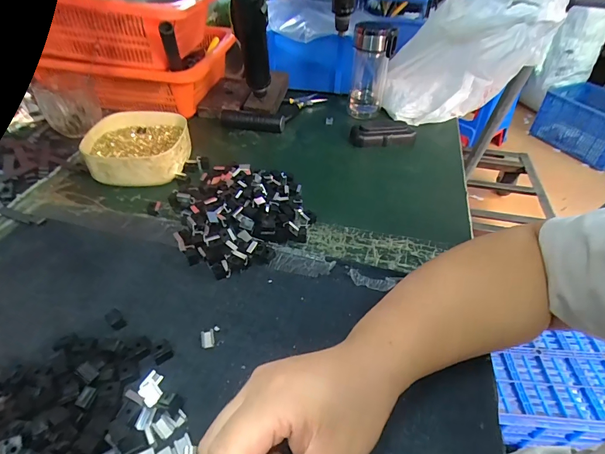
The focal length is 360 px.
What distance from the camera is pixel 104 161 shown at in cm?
50.0

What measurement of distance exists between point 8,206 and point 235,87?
441mm

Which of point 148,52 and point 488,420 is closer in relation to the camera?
point 488,420

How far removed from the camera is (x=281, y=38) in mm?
713

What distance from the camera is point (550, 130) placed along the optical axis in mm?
2142

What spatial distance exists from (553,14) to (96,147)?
676 millimetres

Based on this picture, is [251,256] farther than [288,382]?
Yes

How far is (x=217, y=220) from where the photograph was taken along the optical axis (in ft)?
1.448

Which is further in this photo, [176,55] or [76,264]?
[176,55]

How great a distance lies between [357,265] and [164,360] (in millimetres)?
222

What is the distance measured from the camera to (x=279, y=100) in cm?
69.2

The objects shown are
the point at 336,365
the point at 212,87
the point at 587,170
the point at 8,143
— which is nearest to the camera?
the point at 336,365

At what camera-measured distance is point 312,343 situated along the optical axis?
1.135 feet

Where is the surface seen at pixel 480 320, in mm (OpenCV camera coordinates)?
(138, 73, 282)

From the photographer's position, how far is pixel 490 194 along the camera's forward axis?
5.526 feet

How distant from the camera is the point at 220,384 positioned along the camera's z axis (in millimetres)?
316

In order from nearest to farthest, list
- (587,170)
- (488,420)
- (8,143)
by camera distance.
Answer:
(488,420) → (8,143) → (587,170)

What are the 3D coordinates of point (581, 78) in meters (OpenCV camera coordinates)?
(1.721, -0.914, 2.243)

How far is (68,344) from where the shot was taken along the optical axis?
0.327 metres

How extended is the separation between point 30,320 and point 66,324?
0.121 feet

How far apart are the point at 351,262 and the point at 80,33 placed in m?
0.556

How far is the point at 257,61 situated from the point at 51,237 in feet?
1.249

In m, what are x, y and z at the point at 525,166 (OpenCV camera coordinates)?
(0.998, -0.271, 1.628)
